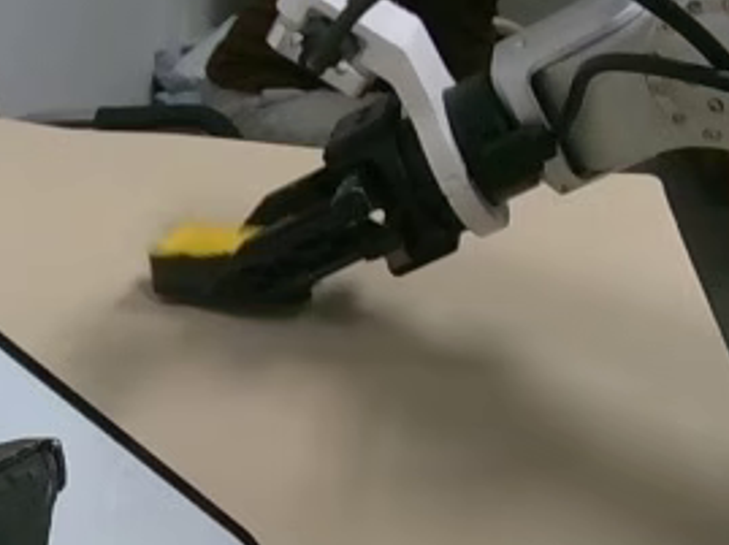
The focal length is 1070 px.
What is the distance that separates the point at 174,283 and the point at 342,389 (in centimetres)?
9.8

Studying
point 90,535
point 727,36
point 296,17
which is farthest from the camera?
point 296,17

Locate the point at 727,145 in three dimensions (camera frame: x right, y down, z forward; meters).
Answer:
(0.119, -0.041, 0.353)

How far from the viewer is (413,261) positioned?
0.409 m

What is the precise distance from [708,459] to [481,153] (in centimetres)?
13.3

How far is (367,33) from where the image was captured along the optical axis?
39.1 centimetres

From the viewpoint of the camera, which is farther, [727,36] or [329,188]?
[329,188]

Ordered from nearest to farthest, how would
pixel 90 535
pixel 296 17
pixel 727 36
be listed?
1. pixel 90 535
2. pixel 727 36
3. pixel 296 17

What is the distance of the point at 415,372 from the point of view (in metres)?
0.378

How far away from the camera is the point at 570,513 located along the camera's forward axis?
31.2 centimetres

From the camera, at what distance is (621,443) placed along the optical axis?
34.7 cm

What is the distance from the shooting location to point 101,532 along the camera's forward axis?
238 mm

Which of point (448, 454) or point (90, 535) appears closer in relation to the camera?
point (90, 535)

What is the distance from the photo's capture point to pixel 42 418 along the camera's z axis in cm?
24.9

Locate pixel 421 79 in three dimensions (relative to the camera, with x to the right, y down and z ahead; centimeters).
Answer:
(2.0, -6.8, 38.6)

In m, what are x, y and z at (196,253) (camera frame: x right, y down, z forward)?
(-0.067, -0.007, 0.422)

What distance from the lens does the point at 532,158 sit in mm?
386

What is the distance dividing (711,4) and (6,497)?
298 millimetres

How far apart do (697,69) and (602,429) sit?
0.119 metres

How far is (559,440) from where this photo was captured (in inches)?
13.59

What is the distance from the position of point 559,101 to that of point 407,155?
0.057 metres

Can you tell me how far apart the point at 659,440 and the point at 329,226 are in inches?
5.66
